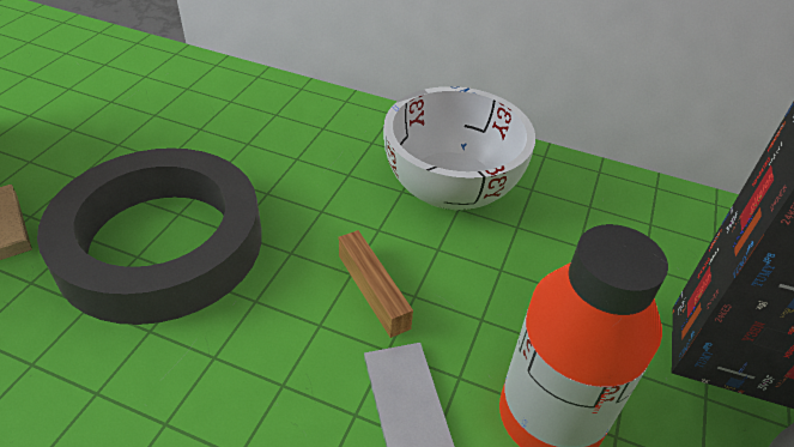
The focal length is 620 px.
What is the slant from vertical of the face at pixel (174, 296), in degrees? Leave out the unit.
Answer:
0
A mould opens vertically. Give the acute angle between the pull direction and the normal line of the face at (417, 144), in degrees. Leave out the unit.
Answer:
55
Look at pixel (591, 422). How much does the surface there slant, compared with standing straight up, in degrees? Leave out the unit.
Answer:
0
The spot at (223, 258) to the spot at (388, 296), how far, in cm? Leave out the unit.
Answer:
8
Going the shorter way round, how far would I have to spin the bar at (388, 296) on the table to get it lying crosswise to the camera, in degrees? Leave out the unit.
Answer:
62
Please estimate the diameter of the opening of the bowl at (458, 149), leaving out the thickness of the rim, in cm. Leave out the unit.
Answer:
8
